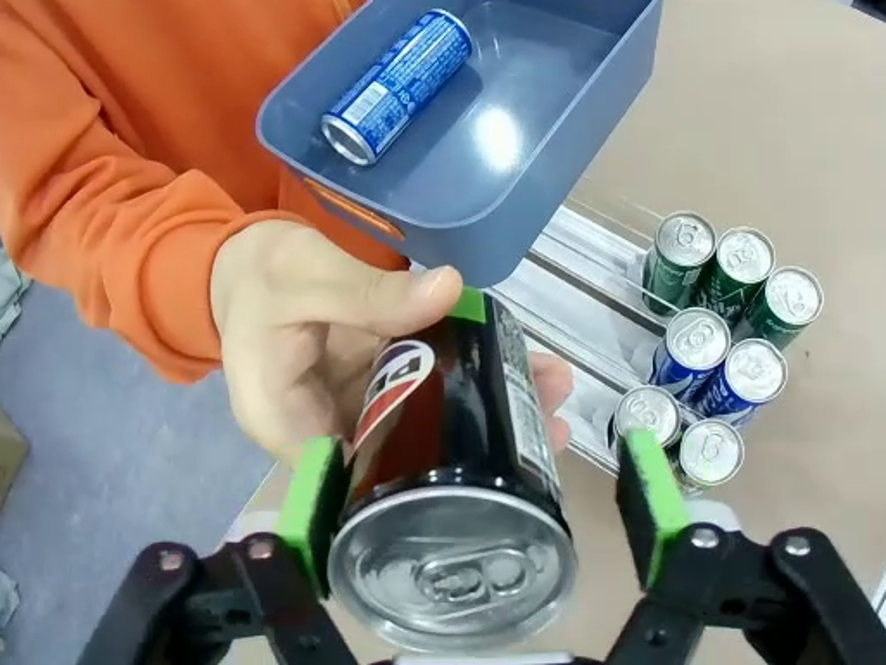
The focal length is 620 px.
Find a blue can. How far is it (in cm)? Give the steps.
Pixel: (375, 109)
Endpoints: (375, 63), (420, 108)
Size in pixels = sqrt((420 - 375)^2 + (108 - 63)^2) = 64 px
Real size: about 4.9 cm
Depth = focal length * real size / size in pixels = 620 * 4.9 / 64 = 47.5 cm
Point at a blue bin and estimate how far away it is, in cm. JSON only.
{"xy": [465, 190], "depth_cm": 45.6}
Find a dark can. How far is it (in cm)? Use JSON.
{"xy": [741, 265], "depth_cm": 48.6}
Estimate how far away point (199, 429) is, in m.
1.559
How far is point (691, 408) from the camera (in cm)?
55.5
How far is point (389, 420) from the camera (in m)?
0.134
